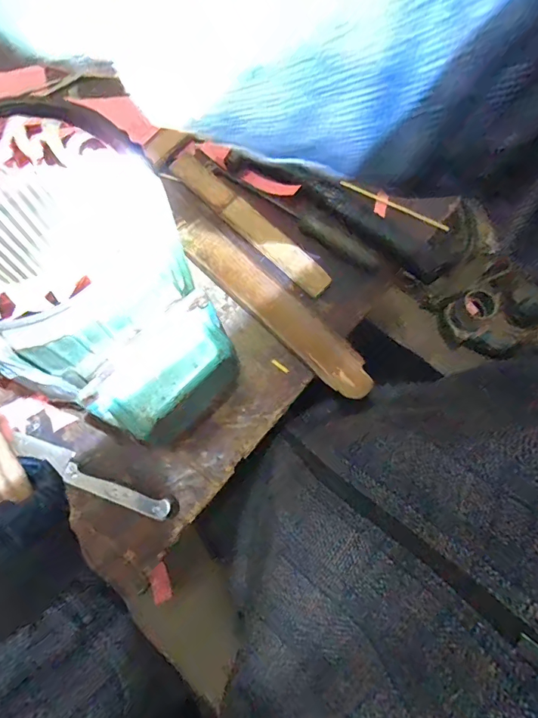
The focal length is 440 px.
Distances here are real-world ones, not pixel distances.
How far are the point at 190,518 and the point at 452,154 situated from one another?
1.293ft

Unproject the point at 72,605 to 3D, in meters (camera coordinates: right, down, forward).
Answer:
(-0.108, 0.135, 0.242)

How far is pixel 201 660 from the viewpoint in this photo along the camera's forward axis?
0.413 metres

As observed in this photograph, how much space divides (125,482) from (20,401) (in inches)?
5.77

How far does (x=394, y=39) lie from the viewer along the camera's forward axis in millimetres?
152

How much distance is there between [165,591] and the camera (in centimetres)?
43.3

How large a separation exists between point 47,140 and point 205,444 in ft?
0.992

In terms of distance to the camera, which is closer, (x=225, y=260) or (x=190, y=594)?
(x=190, y=594)

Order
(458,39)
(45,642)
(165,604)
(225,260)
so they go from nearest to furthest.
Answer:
1. (458,39)
2. (45,642)
3. (165,604)
4. (225,260)

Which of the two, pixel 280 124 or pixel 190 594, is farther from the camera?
pixel 190 594

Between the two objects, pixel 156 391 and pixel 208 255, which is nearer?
pixel 156 391

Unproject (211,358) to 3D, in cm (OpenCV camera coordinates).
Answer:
(-3.9, 0.0, 30.4)

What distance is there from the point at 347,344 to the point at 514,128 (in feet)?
1.084

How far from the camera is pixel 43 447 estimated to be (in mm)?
453

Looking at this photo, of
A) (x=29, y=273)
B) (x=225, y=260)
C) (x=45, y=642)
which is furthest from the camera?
(x=225, y=260)

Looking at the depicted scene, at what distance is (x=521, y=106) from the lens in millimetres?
155

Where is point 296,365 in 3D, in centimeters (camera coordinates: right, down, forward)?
(3.1, 0.7, 49.2)

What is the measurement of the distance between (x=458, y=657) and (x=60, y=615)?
0.210m

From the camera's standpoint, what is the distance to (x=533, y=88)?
14.9 cm

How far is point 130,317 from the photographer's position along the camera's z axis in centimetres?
29.9

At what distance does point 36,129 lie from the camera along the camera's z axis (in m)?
0.294

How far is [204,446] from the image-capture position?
46.6 centimetres

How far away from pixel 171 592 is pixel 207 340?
279mm
